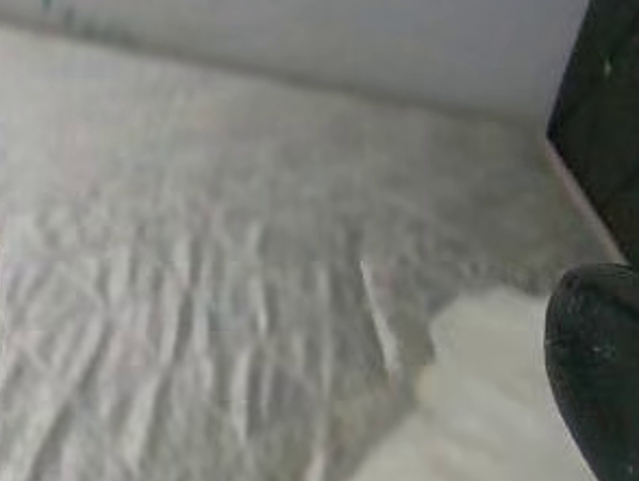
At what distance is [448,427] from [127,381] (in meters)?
0.287

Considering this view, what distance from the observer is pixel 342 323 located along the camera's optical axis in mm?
847

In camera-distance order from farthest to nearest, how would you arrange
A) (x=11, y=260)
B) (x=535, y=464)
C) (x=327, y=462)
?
(x=11, y=260) → (x=327, y=462) → (x=535, y=464)

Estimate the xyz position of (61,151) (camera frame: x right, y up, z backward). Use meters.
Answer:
(-0.309, 0.107, -1.030)

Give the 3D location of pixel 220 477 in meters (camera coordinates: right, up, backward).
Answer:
(-0.072, -0.170, -0.635)

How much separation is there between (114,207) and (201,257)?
0.410ft

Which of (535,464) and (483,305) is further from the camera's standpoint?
(483,305)

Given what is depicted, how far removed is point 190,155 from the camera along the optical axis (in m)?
1.095

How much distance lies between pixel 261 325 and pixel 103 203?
0.822 ft

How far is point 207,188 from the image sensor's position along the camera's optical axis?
40.36 inches

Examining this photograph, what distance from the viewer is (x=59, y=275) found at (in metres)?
0.806

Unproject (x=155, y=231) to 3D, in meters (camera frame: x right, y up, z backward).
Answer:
(-0.173, 0.009, -0.914)

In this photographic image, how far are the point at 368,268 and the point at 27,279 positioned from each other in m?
0.357

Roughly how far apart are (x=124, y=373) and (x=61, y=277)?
14.5cm

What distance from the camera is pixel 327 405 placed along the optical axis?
2.415 ft

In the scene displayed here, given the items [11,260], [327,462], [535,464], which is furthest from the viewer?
[11,260]

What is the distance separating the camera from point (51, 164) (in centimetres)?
99.4

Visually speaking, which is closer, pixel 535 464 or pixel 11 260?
pixel 535 464

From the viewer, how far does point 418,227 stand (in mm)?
1057

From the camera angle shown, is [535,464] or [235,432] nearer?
[535,464]

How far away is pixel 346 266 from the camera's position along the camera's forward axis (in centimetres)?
93.9

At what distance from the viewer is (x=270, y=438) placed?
0.685 m

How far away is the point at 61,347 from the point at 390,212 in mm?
483
